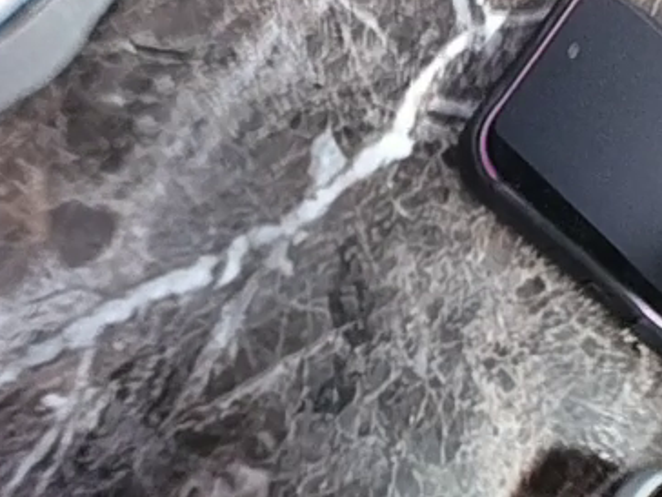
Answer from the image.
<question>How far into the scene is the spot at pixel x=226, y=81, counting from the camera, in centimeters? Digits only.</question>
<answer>14.6</answer>
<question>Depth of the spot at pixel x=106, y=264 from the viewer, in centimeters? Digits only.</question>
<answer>13.5</answer>
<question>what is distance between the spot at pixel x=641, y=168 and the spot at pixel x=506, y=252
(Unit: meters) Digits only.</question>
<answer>0.040</answer>
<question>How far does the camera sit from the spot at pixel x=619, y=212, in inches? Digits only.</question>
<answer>5.4</answer>
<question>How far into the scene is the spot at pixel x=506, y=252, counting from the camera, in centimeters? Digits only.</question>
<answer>14.5</answer>
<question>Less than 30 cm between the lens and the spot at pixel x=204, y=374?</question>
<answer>Yes</answer>
